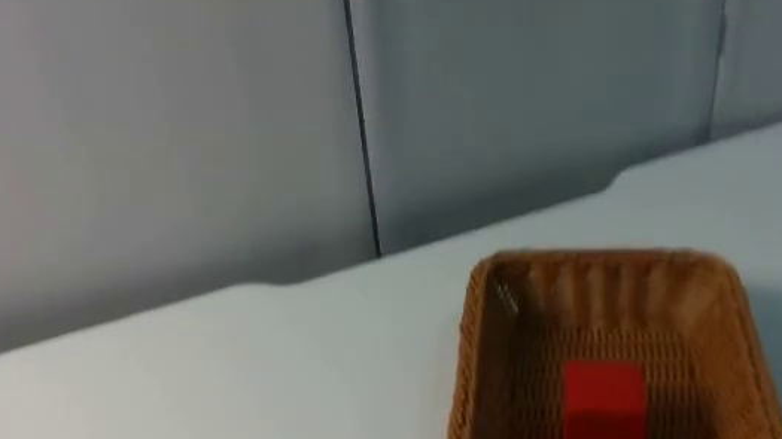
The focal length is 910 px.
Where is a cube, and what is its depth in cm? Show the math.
Pixel: (604, 392)
Endpoints: (563, 412), (645, 412)
Size in the image = 645 − 563 = 82 px
Physical size ≈ 5.2 cm
Distance from the camera = focal length × physical size ÷ size in the image = 910 × 5.2 ÷ 82 = 57.7 cm
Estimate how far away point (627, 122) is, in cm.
95.8
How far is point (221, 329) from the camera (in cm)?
81.6
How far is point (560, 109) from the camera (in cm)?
92.2
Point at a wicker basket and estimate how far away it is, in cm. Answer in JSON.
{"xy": [668, 311], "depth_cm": 72.0}
